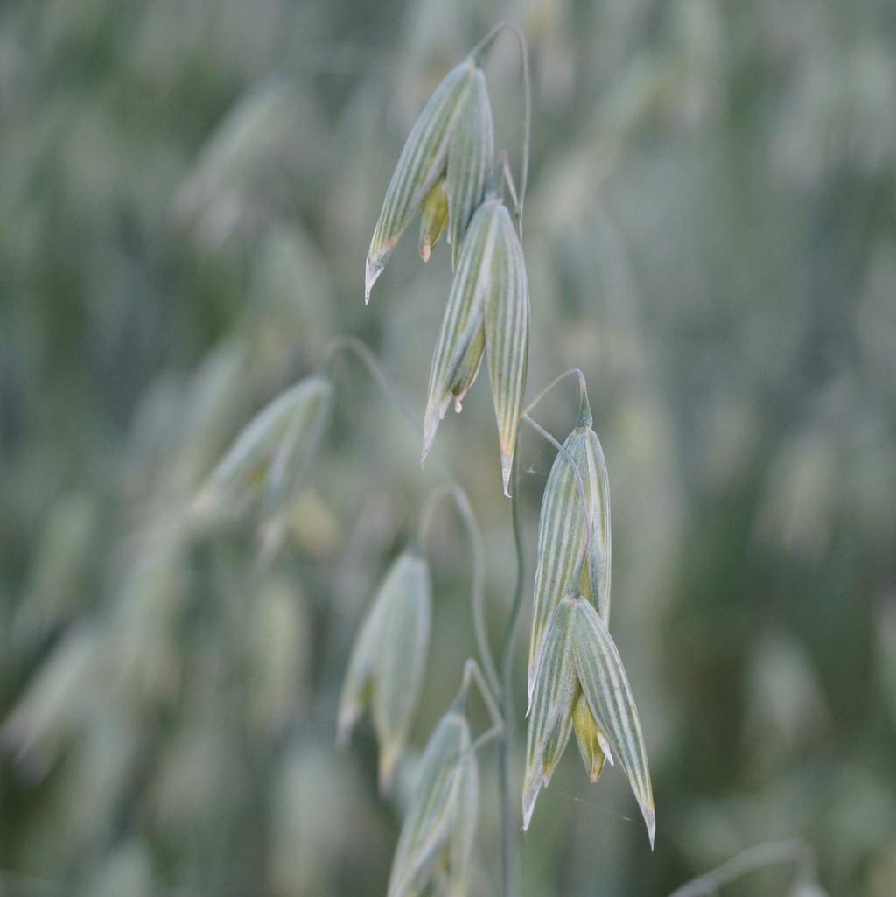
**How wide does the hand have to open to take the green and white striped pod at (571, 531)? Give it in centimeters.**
0.6 cm

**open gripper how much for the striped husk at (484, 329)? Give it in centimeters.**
0.7 cm

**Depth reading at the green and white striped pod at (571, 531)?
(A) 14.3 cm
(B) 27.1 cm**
A

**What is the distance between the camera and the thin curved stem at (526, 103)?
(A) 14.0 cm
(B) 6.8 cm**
A

